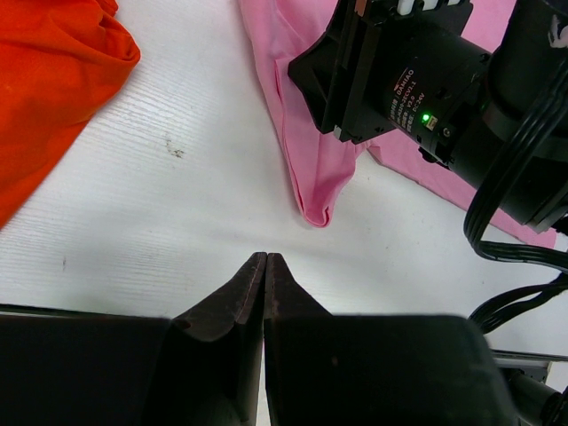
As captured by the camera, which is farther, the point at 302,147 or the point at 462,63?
the point at 302,147

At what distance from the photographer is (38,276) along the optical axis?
0.25 meters

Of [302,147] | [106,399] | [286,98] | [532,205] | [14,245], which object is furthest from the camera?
[302,147]

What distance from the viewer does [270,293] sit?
0.10 m

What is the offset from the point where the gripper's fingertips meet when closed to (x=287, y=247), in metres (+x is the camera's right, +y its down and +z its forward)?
(0.012, 0.011, 0.183)

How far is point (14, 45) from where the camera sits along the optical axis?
0.643ft

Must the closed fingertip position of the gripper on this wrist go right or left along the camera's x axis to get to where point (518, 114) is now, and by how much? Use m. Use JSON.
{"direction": "right", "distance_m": 0.092}

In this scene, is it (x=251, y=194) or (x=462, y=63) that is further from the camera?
(x=251, y=194)

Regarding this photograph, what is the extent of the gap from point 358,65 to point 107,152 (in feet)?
0.61

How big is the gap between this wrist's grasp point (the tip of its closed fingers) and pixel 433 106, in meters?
0.11

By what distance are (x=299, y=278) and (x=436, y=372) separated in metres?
0.32

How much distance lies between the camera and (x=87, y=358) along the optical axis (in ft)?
0.10

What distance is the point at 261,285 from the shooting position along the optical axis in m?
0.10

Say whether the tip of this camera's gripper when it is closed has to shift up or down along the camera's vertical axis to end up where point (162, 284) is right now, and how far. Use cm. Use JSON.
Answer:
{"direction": "down", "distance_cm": 3.8}

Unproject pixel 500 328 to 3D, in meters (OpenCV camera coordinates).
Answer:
(0.325, 0.163, 0.507)

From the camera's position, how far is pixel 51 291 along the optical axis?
0.831 ft

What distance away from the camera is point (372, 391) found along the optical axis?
0.098ft

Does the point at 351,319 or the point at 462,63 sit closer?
the point at 351,319

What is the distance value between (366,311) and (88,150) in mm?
315

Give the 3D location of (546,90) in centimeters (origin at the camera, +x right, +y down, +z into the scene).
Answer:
(8.4, -4.1, 10.9)

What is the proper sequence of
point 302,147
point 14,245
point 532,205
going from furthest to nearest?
1. point 302,147
2. point 14,245
3. point 532,205

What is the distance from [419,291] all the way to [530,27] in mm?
359

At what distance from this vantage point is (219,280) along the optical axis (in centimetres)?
30.8

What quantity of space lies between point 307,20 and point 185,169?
0.17 m

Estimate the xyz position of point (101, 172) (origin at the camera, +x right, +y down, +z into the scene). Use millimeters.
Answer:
(-133, -34, 256)

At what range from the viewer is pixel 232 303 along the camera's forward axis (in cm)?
8.8

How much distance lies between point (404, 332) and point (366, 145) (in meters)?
0.34
